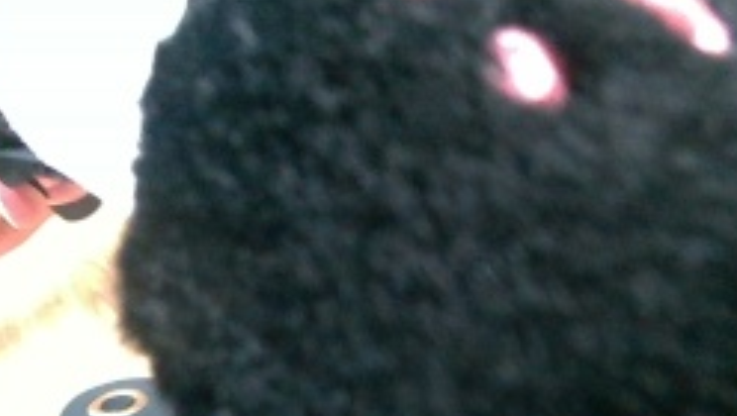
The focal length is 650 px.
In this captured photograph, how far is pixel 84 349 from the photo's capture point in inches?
12.83

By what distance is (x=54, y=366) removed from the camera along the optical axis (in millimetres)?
331

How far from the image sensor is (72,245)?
37.8 centimetres

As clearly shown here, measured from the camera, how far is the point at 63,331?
342mm

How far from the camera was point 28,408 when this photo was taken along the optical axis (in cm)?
32.5
